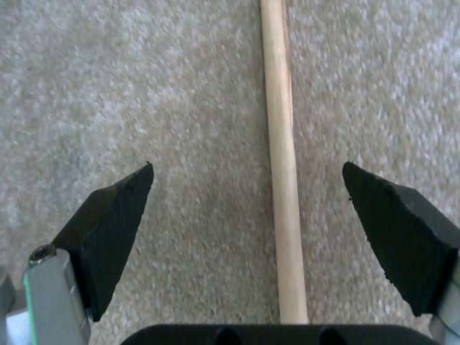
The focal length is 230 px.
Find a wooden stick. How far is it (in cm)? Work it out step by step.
Location: (290, 259)
Edges: (271, 162), (295, 160)
Size in the image = sqrt((295 - 271)**2 + (162 - 160)**2) = 24 px
Real size ~ 1.4 cm
Distance from the camera = focal length * real size / size in the image = 230 * 1.4 / 24 = 13.4 cm
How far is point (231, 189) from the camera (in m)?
0.145
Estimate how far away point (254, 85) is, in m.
0.158
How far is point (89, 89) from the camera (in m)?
0.173
